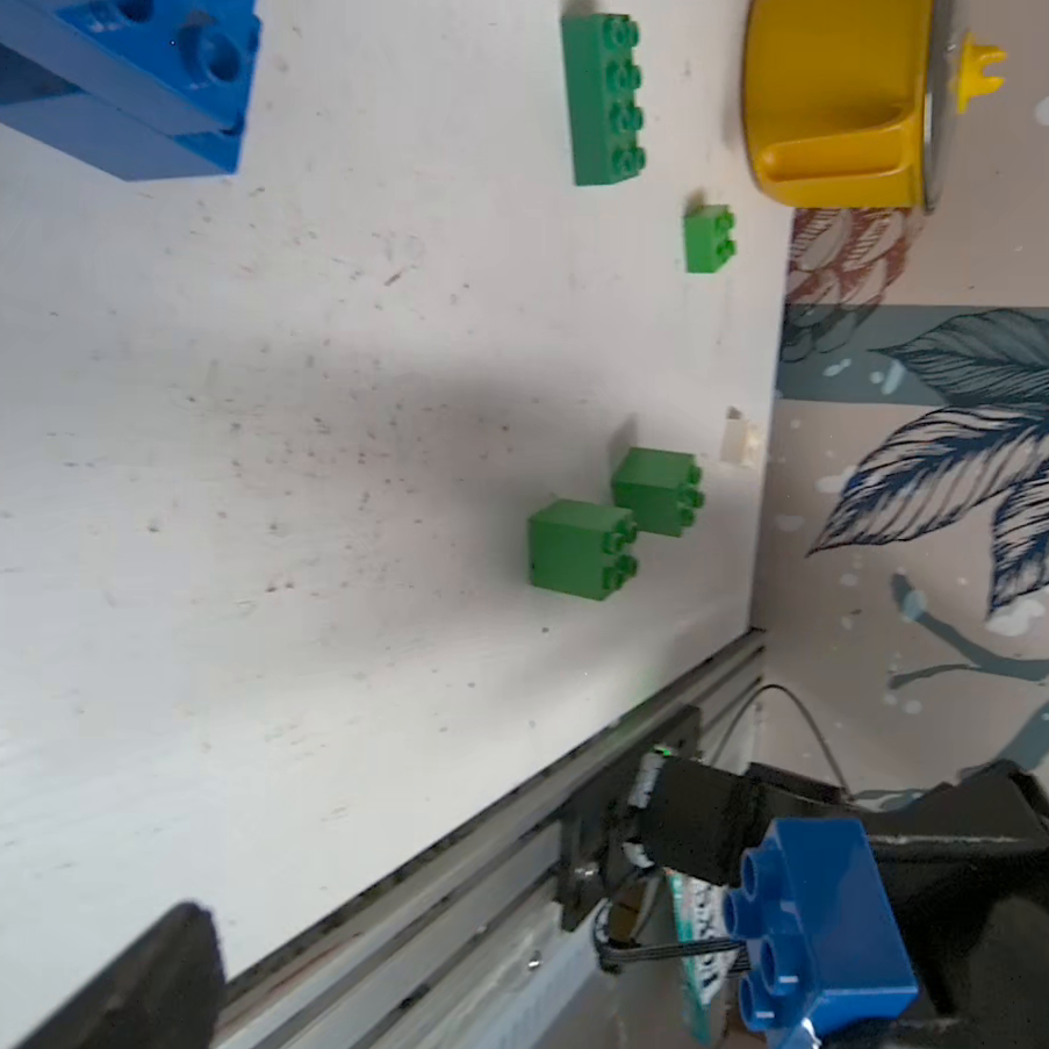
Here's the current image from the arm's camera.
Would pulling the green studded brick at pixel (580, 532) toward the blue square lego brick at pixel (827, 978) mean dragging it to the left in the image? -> no
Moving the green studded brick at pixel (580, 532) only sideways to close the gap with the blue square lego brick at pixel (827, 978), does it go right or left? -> right
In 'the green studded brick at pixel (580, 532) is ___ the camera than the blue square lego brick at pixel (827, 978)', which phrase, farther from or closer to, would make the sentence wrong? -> closer to
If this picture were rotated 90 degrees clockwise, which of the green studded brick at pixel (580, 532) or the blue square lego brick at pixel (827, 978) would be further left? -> the blue square lego brick
